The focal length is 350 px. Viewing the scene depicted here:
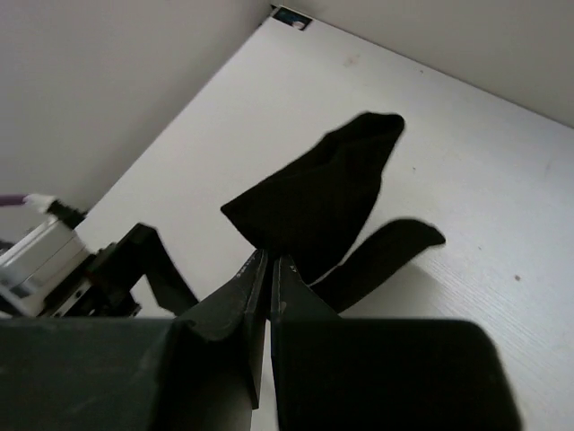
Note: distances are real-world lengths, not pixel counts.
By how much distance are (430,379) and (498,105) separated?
24.37 inches

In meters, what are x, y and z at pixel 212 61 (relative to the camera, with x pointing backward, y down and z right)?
(-0.825, -0.376, -0.178)

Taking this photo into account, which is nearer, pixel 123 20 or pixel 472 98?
pixel 472 98

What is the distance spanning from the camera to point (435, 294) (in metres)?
0.473

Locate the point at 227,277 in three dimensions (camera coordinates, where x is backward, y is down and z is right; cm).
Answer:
(-59.9, 9.5, -10.2)

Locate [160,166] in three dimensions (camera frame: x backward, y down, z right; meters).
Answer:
(-0.759, -0.118, -0.276)

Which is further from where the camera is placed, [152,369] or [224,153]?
[224,153]

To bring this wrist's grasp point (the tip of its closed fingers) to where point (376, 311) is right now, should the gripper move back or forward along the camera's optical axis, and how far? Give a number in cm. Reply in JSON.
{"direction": "forward", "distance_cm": 34.2}

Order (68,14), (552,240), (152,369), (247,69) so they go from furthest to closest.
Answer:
1. (247,69)
2. (68,14)
3. (552,240)
4. (152,369)

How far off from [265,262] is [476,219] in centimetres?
45.4

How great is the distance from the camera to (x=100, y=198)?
2.667ft

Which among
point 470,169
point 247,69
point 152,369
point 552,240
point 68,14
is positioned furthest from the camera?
point 247,69

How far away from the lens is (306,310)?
0.276 ft

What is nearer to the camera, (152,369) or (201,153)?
(152,369)

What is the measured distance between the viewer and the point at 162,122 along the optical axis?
82.2cm

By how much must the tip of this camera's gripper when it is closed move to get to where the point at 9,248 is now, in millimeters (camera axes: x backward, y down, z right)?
(-72, 1, -171)

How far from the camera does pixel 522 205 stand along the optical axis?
47.3 centimetres

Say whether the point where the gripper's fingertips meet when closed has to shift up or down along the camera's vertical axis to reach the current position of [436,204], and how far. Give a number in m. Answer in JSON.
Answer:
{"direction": "up", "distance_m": 0.041}

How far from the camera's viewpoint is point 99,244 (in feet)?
2.439

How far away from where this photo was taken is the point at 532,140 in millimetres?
497

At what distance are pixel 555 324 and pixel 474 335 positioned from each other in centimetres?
49.7

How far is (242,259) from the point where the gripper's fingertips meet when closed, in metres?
0.459

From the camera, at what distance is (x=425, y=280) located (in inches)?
19.02

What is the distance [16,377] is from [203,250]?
0.622m

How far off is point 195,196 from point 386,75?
42.0 centimetres

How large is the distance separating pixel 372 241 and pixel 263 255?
37.5 centimetres

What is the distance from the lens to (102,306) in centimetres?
29.9
